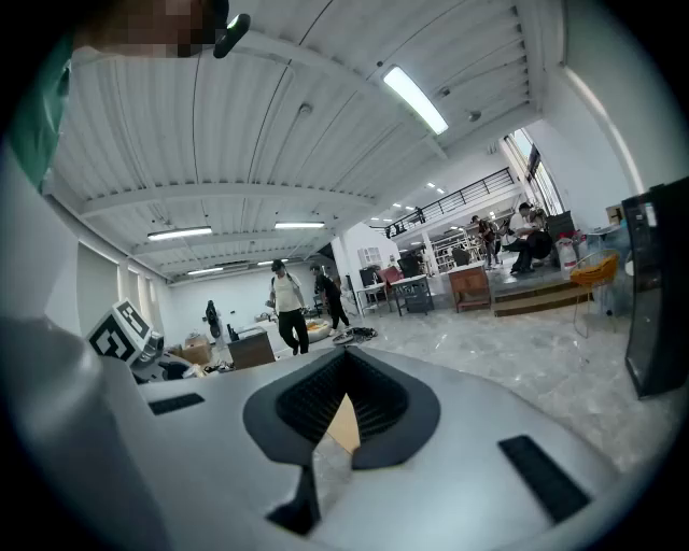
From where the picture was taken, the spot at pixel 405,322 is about 301.3 centimetres away.
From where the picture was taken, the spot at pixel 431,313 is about 299.2 centimetres away.
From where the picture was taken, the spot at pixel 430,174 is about 264.5 centimetres away.
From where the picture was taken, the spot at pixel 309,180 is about 248.6 centimetres away.
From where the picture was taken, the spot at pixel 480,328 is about 170.7 centimetres away.
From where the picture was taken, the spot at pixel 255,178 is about 200.7 centimetres away.
